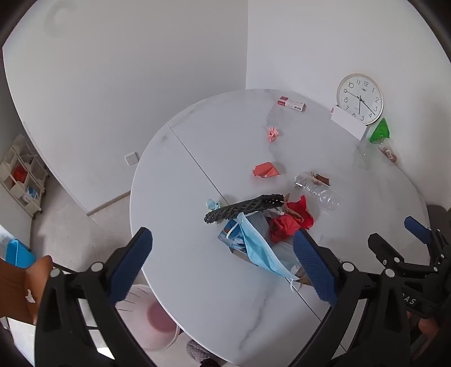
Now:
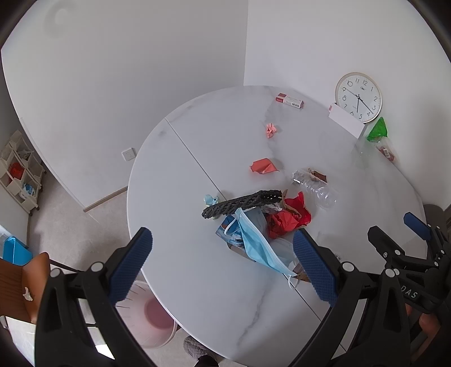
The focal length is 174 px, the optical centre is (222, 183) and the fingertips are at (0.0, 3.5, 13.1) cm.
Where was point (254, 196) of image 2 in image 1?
[256, 200]
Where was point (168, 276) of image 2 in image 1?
[171, 281]
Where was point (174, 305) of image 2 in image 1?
[176, 308]
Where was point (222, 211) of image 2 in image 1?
[224, 215]
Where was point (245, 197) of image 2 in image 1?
[247, 201]
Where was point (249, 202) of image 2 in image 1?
[250, 206]
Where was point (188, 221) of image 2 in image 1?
[190, 226]
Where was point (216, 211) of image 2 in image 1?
[218, 216]
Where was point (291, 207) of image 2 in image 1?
[293, 211]
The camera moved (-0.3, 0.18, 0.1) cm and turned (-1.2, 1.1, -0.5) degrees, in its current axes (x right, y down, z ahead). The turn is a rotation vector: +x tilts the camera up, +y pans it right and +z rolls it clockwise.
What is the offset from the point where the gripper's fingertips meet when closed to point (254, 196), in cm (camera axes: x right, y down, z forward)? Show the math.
In image 1: (256, 200)
Lens distortion: small
Without the rotation = (256, 200) rotated by (1.2, -1.1, 0.5) degrees = (252, 197)
Parallax in x = 252 − 254 = -2 px, too small to triangulate
Depth by eye ≈ 28.8 cm
Right of the camera ≈ 5.5 cm
Down from the camera ≈ 2.2 cm
Offset = (right, down, depth) − fingertips = (5.5, 2.2, 28.8) − (0.0, 3.5, 13.1) = (5.5, -1.3, 15.7) cm
Is that point where the fingertips would close? no
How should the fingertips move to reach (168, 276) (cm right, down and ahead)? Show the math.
In image 1: (171, 281)
Lens distortion: too large to triangulate
Depth by eye ≈ 29.6 cm
Right of the camera ≈ -10.6 cm
Down from the camera ≈ 18.3 cm
Offset = (right, down, depth) − fingertips = (-10.6, 18.3, 29.6) − (0.0, 3.5, 13.1) = (-10.6, 14.8, 16.5) cm
Is that point where the fingertips would close? no
